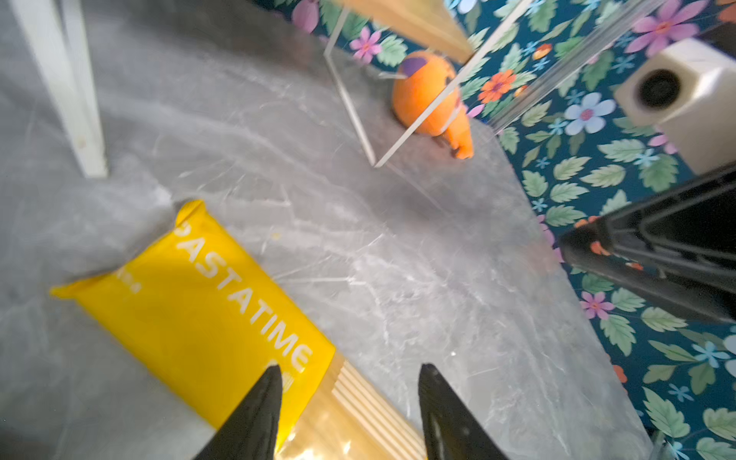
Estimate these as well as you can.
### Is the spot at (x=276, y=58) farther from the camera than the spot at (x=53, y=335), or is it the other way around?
spot at (x=276, y=58)

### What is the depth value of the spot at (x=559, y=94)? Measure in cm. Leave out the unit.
64.8

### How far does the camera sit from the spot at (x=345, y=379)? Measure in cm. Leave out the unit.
19.2

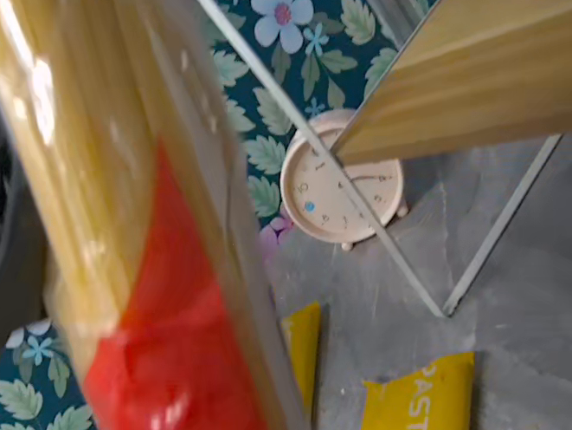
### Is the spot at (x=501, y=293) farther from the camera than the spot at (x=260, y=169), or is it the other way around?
spot at (x=260, y=169)

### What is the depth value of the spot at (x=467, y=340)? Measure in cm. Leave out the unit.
43.7

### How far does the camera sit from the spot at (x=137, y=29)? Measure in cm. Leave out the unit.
8.4

